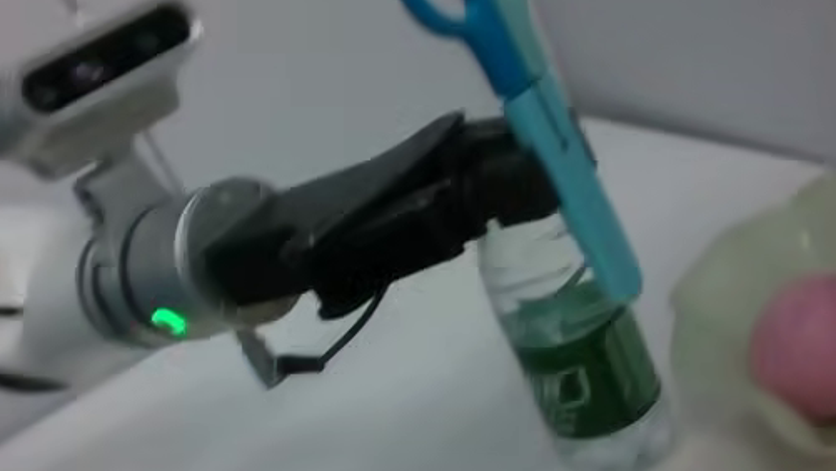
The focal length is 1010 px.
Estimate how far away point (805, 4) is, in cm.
59.8
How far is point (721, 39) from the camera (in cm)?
69.4
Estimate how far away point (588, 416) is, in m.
0.455
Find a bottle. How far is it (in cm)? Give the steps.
Position in the image: (576, 341)
Edge pixels: (523, 367), (632, 317)
Size in the image = √((632 - 523)² + (367 - 317)²) = 120 px
Real size ≈ 5.3 cm
Distance = focal length × real size / size in the image = 1010 × 5.3 / 120 = 44.6 cm
